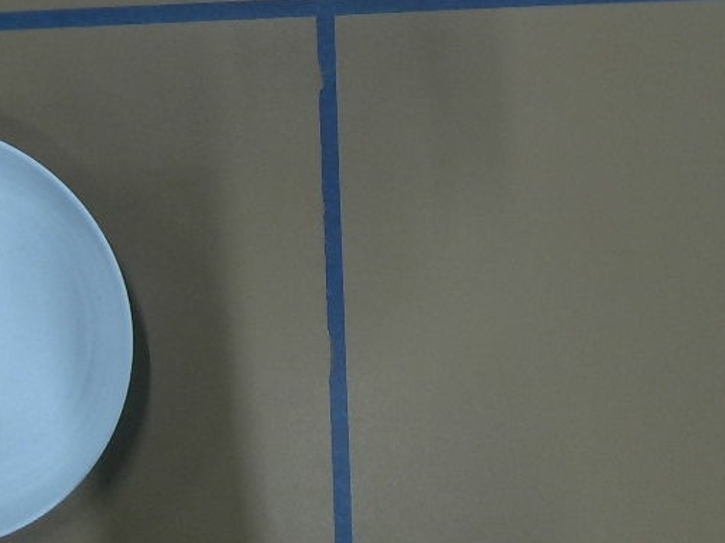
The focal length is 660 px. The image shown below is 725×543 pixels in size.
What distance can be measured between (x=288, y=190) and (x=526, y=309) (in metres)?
0.150

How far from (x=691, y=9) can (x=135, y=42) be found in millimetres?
308

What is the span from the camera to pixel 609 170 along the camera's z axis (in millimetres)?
375

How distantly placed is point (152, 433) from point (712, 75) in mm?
373

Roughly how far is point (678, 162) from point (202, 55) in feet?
0.890

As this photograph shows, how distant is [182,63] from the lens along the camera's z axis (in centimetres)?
36.0

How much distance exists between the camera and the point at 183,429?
37.5 cm

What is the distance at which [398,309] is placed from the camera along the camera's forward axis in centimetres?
37.5

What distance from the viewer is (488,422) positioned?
0.382 meters

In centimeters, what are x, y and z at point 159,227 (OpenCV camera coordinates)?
(-11.4, -2.5, 36.6)

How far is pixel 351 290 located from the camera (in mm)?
373

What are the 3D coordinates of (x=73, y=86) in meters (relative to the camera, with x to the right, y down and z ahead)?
(-0.161, -0.103, 0.358)

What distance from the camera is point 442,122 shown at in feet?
1.210

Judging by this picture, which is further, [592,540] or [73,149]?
[592,540]

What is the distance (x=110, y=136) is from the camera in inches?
14.22

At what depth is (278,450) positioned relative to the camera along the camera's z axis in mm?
378

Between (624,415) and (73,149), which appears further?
(624,415)

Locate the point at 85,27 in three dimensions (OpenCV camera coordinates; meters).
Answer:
(-0.154, -0.135, 0.356)

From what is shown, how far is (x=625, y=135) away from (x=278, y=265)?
0.678ft

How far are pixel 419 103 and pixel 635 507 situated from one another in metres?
0.261
